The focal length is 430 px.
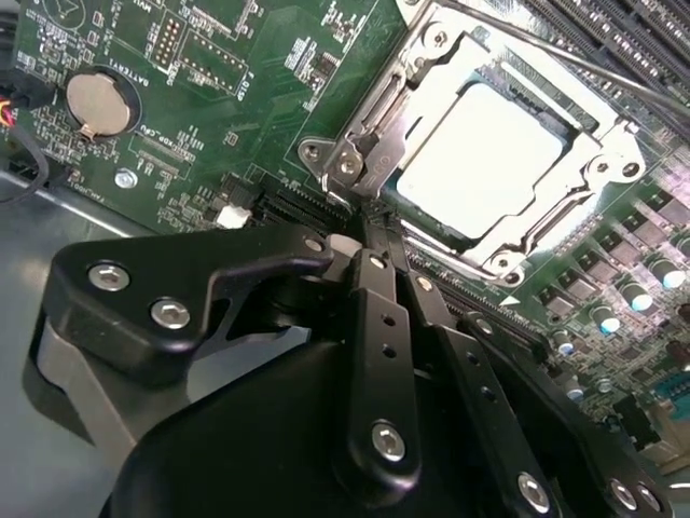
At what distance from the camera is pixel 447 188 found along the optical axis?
0.471 feet

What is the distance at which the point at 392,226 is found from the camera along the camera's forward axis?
5.84 inches

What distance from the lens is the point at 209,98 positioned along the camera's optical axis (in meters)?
0.14

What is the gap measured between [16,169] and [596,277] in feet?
0.70

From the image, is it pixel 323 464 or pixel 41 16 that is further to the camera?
pixel 41 16

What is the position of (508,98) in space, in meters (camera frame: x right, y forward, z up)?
(0.050, 0.128, 0.048)

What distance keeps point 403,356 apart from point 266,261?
1.43 inches

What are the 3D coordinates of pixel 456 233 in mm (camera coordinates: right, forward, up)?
(42, 158, 9)

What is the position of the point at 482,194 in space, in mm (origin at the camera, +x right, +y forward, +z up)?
(47, 145, 21)

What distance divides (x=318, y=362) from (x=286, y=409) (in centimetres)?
1.4

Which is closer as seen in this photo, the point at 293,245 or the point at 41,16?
the point at 293,245

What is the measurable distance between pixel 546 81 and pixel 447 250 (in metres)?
0.07

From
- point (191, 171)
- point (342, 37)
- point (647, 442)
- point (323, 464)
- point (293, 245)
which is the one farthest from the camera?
point (647, 442)

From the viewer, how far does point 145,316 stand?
67mm

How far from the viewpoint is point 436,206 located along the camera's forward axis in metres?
0.15

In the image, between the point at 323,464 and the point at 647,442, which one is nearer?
the point at 323,464

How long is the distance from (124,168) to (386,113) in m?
0.10

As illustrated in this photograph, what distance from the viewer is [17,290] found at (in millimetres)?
146

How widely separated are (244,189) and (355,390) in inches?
3.44

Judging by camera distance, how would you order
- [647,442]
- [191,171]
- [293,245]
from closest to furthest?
[293,245]
[191,171]
[647,442]

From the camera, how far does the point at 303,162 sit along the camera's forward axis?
0.485 ft

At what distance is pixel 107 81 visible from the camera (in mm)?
132

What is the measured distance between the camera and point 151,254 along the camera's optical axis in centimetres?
8.0
